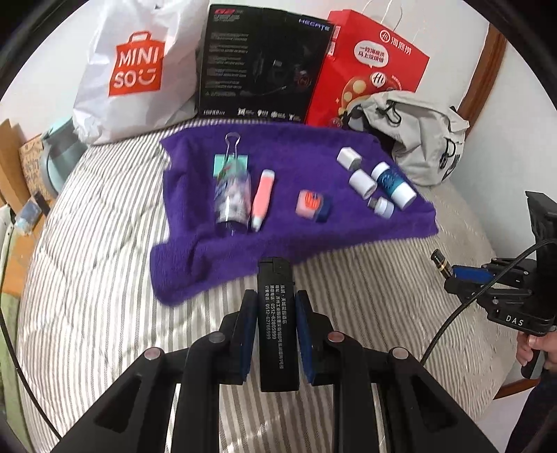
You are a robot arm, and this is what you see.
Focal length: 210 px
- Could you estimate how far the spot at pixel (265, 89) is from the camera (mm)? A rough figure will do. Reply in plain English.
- 316mm or so.
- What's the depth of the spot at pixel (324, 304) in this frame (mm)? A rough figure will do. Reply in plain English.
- Roughly 189mm.
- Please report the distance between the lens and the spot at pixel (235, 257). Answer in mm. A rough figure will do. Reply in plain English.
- About 171mm from the camera.
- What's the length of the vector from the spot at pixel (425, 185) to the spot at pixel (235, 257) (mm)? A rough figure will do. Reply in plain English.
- 424mm
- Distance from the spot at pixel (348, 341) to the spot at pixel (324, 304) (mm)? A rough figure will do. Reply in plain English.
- Somewhere around 117mm.
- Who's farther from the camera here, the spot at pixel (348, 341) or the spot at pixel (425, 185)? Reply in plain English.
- The farther one is the spot at pixel (425, 185).
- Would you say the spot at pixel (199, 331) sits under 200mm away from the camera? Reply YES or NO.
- YES
